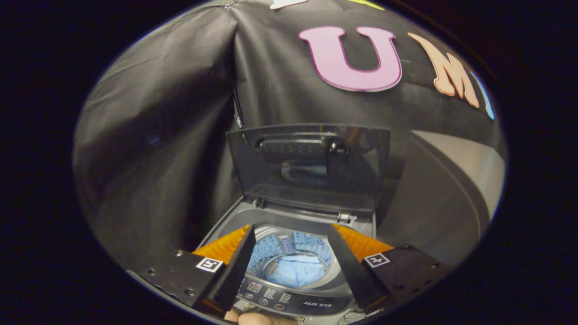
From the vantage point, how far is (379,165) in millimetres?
225

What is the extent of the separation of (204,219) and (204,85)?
48.1 centimetres

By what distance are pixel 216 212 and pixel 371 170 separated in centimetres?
47.3

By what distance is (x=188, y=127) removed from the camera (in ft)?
1.064

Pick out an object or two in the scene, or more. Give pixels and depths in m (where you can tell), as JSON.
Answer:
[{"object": "light blue garment", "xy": [295, 271]}, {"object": "grey top-loading washing machine", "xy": [234, 216], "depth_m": 0.316}, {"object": "control panel", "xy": [289, 298]}]

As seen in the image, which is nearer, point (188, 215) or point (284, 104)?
point (188, 215)

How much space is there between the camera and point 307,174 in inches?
11.05

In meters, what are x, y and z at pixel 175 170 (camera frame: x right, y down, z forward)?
(-0.317, 0.007, 0.309)

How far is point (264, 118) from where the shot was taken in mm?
464

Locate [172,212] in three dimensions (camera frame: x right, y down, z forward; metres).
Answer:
(-0.336, 0.142, 0.293)

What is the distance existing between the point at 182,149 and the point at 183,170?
66 millimetres

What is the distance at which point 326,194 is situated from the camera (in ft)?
0.943

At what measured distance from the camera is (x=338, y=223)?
269 millimetres

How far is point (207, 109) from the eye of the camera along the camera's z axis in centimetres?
36.5

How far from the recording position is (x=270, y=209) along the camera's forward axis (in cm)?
33.6

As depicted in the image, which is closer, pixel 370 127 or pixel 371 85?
pixel 370 127

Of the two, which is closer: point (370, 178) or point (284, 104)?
point (370, 178)

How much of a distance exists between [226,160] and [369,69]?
559mm
